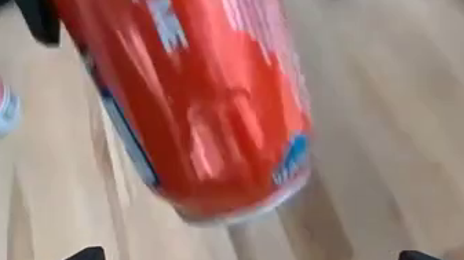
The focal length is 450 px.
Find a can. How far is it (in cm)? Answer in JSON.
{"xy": [183, 66], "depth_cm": 11.9}
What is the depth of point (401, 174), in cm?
35.1
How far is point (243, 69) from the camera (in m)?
0.122
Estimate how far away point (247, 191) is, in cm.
13.6
